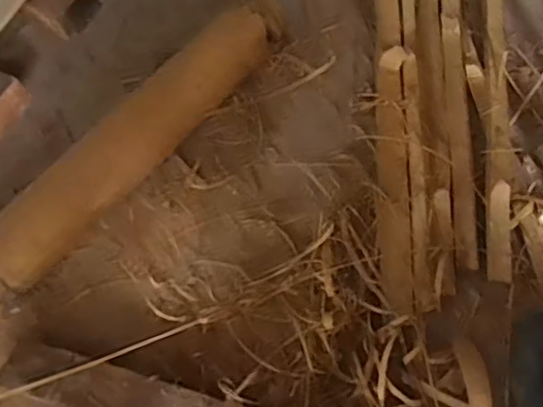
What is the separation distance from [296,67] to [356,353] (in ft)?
1.486

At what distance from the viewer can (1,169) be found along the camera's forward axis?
3.224 ft

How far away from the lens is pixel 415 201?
85.4 cm

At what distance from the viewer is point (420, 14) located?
973 millimetres

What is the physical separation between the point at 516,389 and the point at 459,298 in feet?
0.430

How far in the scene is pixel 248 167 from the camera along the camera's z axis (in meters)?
0.921

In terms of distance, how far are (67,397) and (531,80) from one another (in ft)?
2.546

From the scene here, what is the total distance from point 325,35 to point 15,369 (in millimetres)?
634

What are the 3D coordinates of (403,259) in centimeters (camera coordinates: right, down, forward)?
(18.0, 7.4, 82.3)

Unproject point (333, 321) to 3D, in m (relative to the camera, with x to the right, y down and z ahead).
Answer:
(0.081, 0.144, 0.776)

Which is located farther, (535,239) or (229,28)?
(229,28)

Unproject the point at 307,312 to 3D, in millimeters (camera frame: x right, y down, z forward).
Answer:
(51, 137, 807)

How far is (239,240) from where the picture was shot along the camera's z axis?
2.892ft

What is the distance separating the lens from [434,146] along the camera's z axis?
34.68 inches

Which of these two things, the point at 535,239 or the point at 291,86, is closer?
the point at 535,239

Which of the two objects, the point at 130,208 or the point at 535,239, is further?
the point at 130,208

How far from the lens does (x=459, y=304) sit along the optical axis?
800 mm

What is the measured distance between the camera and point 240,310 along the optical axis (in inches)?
32.38

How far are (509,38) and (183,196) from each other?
1.925 feet

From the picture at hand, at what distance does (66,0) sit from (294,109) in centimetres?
38.3

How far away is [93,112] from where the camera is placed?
1049mm
